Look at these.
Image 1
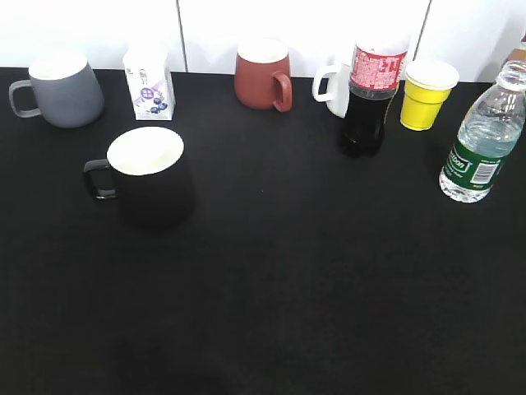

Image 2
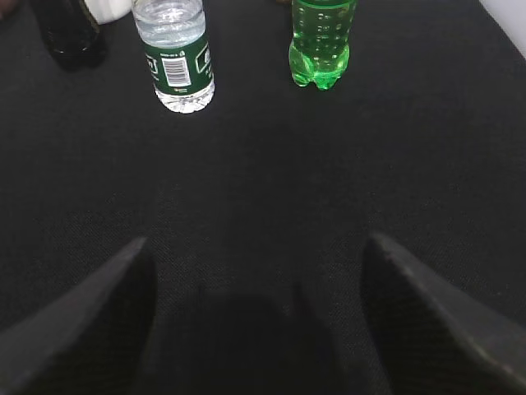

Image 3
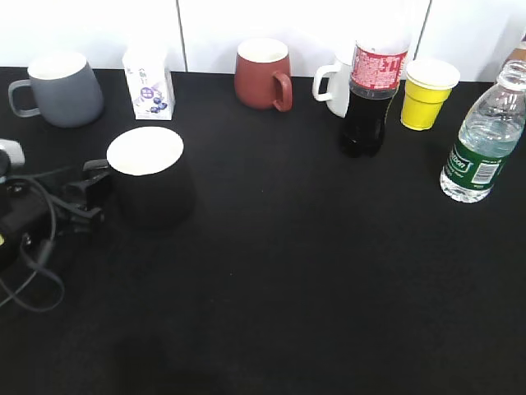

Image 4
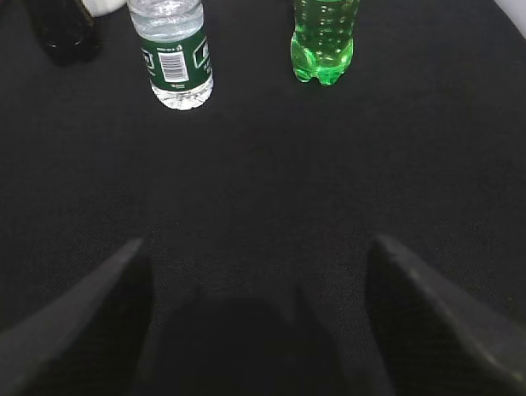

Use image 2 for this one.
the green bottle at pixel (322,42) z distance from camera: 0.37 m
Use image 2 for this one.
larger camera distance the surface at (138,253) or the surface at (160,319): the surface at (160,319)
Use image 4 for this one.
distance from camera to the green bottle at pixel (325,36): 0.36 m
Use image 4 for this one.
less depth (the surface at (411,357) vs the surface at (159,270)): the surface at (411,357)
